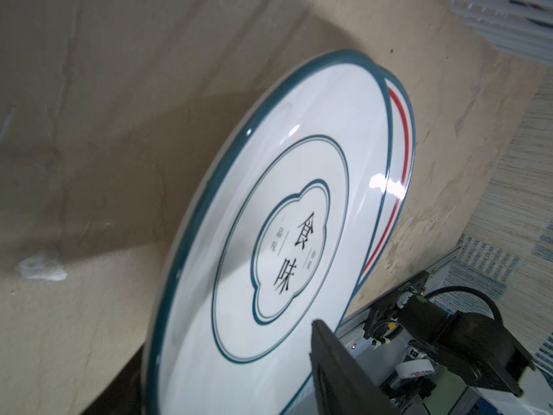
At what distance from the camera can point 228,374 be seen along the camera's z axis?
0.429 feet

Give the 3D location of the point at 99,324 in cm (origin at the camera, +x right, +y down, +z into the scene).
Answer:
(-9.6, 5.9, 11.4)

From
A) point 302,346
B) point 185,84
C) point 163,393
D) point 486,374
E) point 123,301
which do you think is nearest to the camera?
point 163,393

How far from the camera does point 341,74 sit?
0.360ft

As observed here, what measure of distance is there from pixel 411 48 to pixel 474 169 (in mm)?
350

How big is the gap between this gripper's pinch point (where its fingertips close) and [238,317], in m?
0.036

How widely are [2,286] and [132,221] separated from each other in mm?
54

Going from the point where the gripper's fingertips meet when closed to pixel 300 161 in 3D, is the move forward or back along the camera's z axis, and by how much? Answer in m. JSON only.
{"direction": "forward", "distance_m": 0.032}

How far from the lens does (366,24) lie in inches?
6.05

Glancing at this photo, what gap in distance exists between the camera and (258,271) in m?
0.133

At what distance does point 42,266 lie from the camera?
8.7cm

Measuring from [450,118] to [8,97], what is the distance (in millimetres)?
377

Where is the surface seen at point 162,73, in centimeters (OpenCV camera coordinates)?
(-4.8, -5.3, 9.0)

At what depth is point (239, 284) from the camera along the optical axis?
0.395 ft

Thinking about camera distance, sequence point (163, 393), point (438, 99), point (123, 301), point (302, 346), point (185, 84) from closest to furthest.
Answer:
point (163, 393), point (185, 84), point (123, 301), point (302, 346), point (438, 99)

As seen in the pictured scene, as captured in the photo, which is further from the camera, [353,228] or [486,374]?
[486,374]

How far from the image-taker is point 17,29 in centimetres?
6.0

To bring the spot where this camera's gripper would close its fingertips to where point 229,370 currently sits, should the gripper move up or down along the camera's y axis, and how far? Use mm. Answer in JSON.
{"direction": "down", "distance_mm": 38}

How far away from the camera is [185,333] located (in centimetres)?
8.6

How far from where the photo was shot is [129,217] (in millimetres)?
103

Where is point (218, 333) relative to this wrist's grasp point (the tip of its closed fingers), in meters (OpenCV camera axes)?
(-0.015, 0.011, 0.020)

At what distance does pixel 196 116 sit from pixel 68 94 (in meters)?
0.049

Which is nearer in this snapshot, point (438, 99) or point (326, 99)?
point (326, 99)

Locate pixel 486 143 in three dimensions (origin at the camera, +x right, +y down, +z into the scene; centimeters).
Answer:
(33.8, -9.9, 43.0)

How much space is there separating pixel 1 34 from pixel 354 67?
0.132 m
